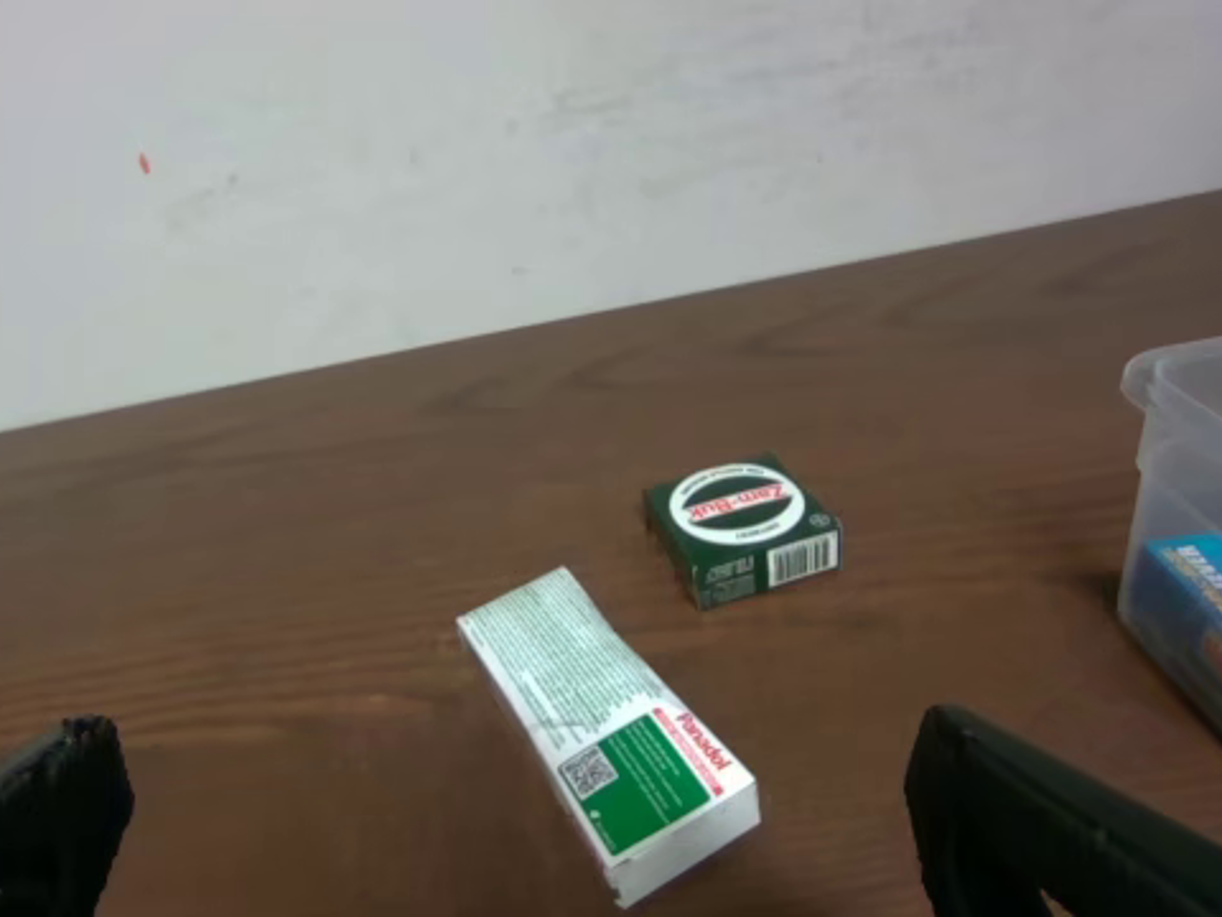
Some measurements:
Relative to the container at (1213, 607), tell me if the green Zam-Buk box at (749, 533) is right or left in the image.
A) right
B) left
B)
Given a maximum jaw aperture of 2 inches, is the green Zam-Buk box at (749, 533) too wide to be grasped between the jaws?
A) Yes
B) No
A)
